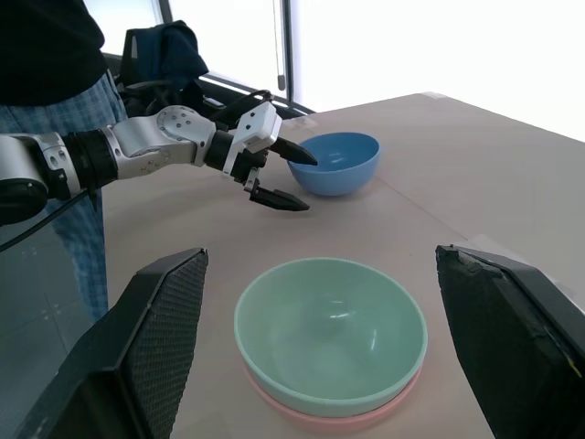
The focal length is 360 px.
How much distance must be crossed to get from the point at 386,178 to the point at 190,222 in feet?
0.94

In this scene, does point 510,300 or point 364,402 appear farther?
point 364,402

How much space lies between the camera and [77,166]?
1.163ft

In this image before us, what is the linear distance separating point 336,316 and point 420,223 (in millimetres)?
198

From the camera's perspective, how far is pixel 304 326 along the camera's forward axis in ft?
0.99

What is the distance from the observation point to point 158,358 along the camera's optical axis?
0.220 ft

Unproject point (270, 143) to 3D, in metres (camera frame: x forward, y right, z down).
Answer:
(0.398, -0.019, -0.084)

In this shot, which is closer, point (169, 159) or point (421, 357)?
point (421, 357)

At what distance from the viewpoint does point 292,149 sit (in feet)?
1.50

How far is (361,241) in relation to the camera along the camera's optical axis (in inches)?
16.50

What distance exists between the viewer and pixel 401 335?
0.27m

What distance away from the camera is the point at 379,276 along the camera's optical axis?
0.29m

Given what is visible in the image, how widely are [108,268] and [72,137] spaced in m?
0.14

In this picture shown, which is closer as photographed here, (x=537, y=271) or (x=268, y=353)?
(x=537, y=271)

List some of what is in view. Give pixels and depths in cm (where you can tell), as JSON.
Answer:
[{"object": "person", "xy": [49, 55]}, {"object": "mint-green bowl", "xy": [332, 333], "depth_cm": 30.4}, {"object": "salmon-pink bowl", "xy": [340, 425], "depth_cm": 21.7}]

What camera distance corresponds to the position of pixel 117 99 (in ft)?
2.69

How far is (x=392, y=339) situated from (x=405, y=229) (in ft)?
0.63

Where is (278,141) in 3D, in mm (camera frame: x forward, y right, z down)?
(444, -12, -96)
